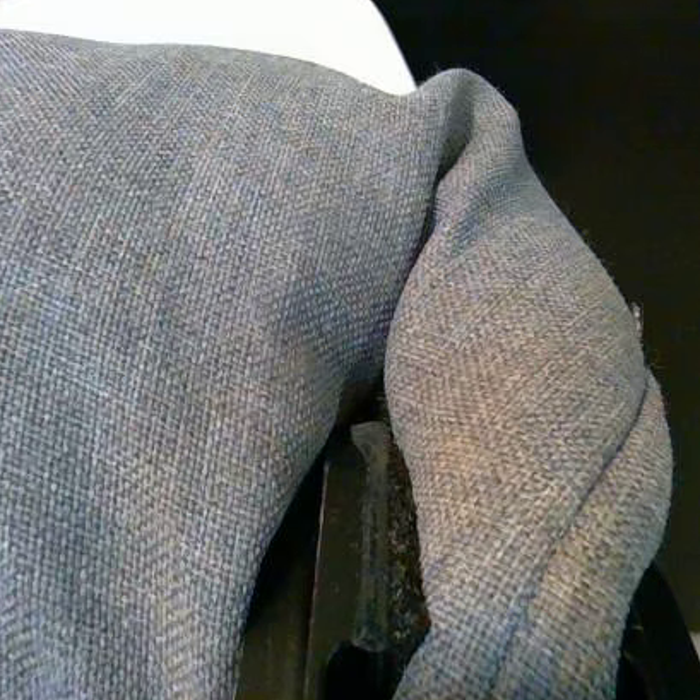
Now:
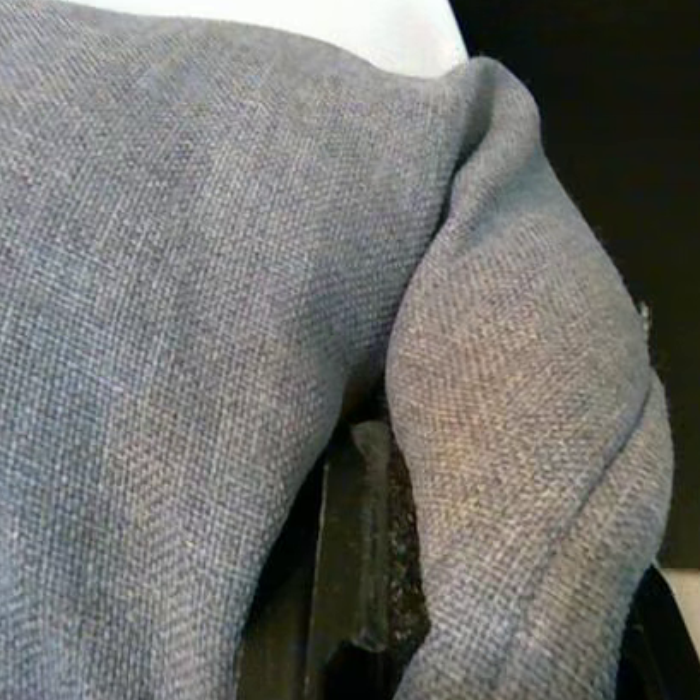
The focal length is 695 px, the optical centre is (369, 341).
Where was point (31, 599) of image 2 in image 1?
moved
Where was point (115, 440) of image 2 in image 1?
moved
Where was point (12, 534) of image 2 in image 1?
moved
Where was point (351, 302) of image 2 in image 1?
moved
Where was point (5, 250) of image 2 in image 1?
moved
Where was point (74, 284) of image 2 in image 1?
moved
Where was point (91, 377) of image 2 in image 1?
moved
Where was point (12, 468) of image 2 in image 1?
moved
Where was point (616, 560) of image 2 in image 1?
on the gripper
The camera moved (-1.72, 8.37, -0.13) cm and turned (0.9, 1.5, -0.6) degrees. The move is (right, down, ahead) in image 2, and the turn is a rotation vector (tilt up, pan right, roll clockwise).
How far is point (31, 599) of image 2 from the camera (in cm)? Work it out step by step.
Match in image 1: it moved, so can't triangulate
Estimated depth ≈ 6.5 cm
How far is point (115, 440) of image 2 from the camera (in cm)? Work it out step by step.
Match in image 1: it moved, so can't triangulate
Estimated depth ≈ 6.9 cm
